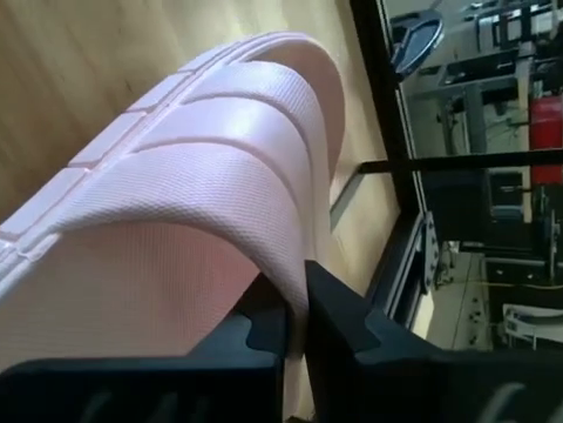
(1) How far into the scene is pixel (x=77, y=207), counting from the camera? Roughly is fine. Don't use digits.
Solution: Eight centimetres.
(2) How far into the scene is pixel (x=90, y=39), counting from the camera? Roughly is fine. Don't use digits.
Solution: Thirteen centimetres.
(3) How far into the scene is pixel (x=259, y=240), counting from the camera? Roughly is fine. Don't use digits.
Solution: Eight centimetres.
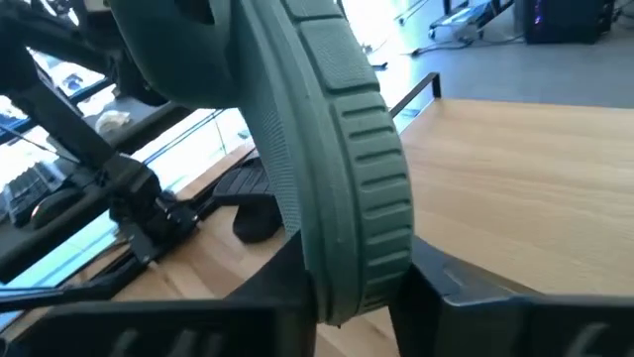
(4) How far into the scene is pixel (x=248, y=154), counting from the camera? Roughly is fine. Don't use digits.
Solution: Seventy-eight centimetres.
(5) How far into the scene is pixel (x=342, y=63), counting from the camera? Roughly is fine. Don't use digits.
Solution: Seven centimetres.
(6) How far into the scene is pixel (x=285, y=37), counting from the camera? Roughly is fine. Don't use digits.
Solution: Seven centimetres.
